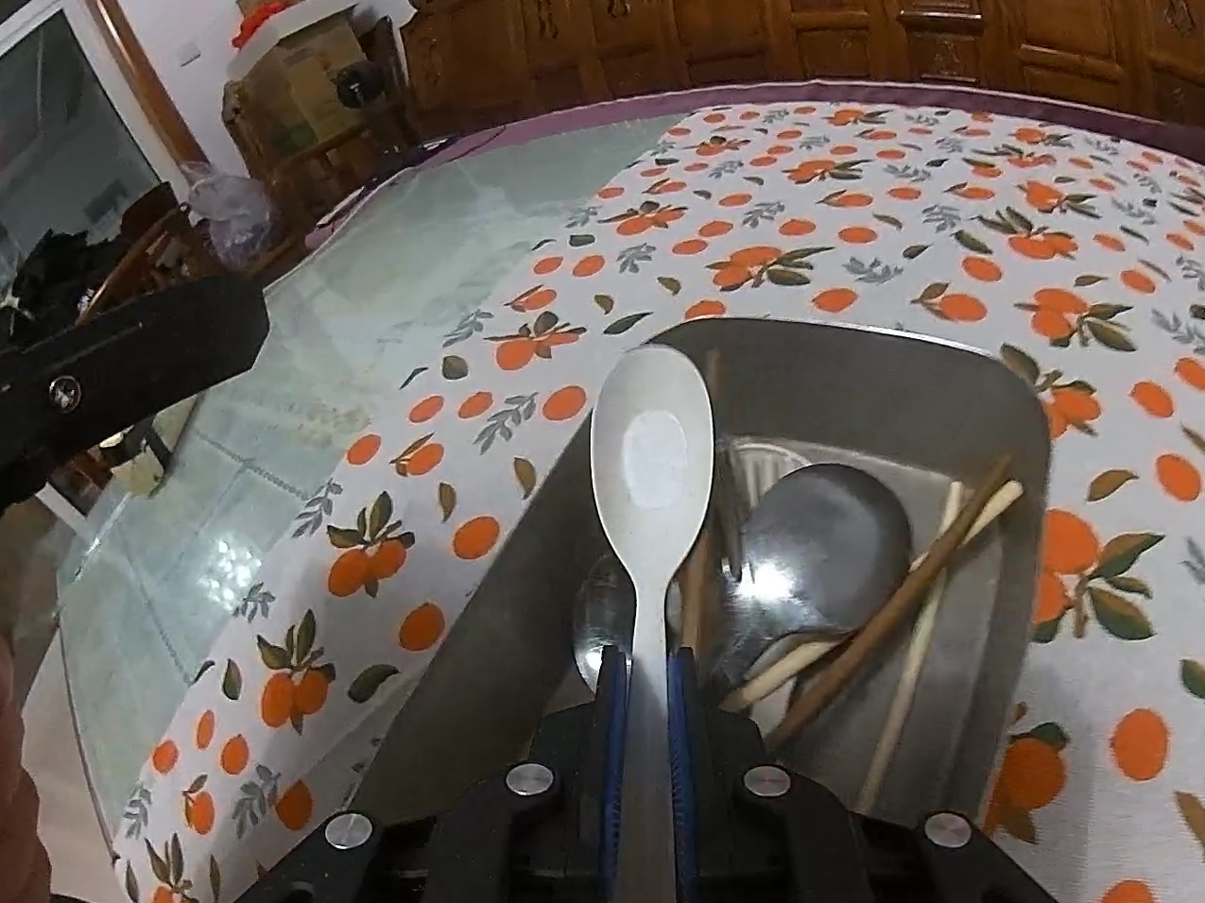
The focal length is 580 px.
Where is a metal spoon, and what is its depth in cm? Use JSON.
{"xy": [830, 536], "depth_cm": 14.6}
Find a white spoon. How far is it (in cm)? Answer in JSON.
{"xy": [651, 421], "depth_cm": 16.1}
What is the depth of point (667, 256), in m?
0.32
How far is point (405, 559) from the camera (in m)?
0.23
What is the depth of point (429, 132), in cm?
146.2
